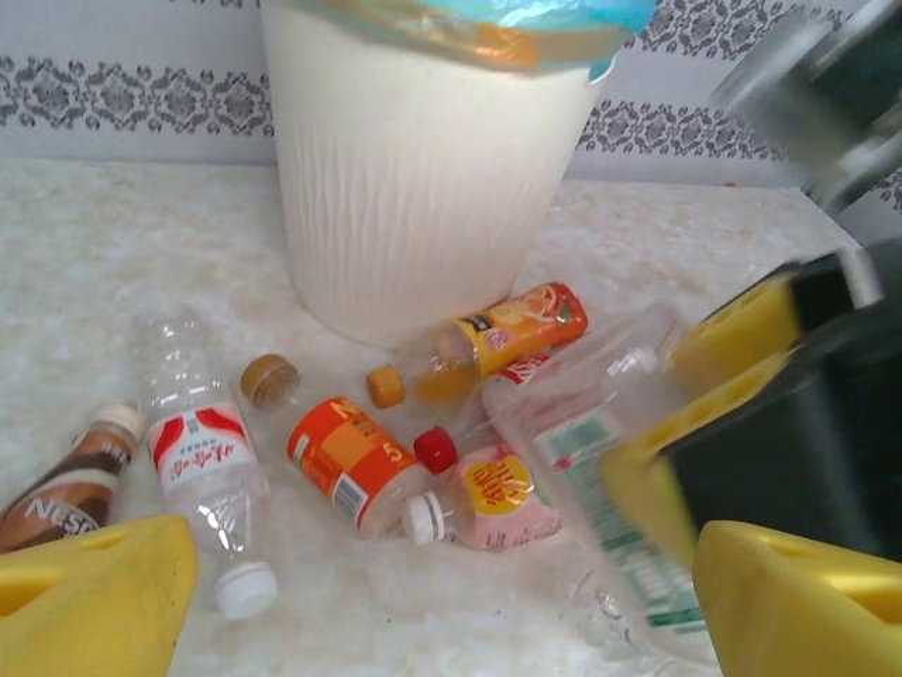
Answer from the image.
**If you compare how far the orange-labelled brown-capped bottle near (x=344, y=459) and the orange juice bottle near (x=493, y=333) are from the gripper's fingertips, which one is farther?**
The orange juice bottle

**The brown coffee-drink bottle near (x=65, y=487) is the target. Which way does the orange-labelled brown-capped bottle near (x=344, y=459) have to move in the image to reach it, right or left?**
Left

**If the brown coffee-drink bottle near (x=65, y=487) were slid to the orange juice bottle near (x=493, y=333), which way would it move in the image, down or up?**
Up

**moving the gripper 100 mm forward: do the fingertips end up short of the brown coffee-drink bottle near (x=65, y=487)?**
Yes

